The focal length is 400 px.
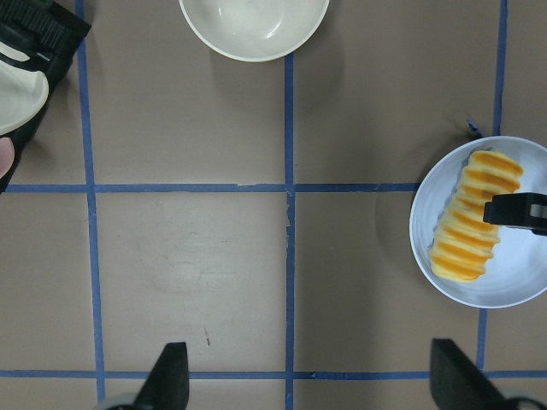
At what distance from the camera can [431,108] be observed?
46.3cm

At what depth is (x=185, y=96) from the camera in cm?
46.0

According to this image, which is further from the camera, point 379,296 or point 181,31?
point 379,296

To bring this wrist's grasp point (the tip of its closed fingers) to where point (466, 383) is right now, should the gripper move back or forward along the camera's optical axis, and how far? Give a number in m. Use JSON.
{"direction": "back", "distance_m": 0.043}

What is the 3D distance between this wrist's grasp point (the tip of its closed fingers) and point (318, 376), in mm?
380

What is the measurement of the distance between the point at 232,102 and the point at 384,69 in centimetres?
17.8

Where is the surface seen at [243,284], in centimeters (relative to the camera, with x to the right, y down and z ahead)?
(-4.0, 9.5, 48.9)

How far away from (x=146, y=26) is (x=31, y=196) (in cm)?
24.5

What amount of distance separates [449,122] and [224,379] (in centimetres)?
42.0

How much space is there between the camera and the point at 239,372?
0.502 meters

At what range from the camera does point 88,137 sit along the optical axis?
467 millimetres

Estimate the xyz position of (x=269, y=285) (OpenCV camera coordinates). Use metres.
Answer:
(-0.008, 0.098, 0.489)

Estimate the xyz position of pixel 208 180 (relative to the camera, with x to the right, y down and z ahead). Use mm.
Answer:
(-81, -31, 473)

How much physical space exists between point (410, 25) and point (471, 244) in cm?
25.7

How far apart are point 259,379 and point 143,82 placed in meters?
0.390

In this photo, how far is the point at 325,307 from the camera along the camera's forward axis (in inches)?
19.37

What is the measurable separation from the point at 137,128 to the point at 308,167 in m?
0.206

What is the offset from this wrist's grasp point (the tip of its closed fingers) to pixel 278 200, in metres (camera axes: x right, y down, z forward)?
(-0.010, -0.065, 0.315)

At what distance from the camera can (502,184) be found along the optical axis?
430 millimetres

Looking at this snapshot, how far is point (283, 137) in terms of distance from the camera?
0.466 metres

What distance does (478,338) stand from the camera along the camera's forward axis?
49.9 cm

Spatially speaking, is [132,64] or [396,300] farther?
[396,300]

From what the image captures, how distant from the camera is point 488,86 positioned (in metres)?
0.460

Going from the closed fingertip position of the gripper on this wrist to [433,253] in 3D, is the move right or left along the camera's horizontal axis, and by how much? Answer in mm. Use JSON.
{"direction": "right", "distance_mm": 170}
